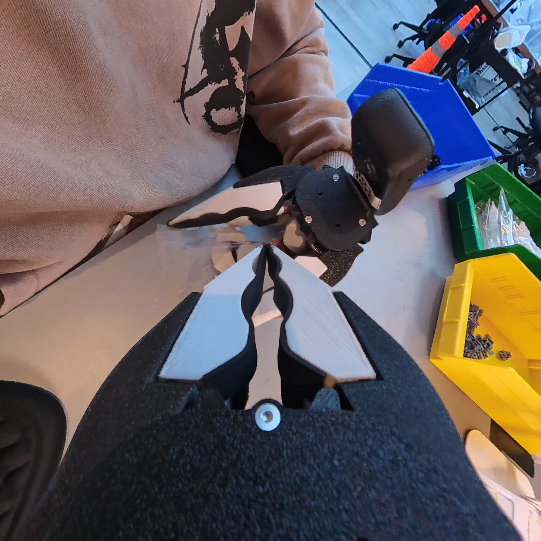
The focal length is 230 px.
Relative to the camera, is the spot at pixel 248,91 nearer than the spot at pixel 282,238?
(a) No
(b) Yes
a
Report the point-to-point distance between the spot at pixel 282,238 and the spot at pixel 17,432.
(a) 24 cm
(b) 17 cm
a
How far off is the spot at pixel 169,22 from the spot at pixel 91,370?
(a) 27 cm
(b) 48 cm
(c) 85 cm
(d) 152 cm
a
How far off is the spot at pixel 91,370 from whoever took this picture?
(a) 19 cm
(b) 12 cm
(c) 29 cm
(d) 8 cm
a
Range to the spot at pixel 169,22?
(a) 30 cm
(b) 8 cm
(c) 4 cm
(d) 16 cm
d
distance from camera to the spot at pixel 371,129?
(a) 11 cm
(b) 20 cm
a
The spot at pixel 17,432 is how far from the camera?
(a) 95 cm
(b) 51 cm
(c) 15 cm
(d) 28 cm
c
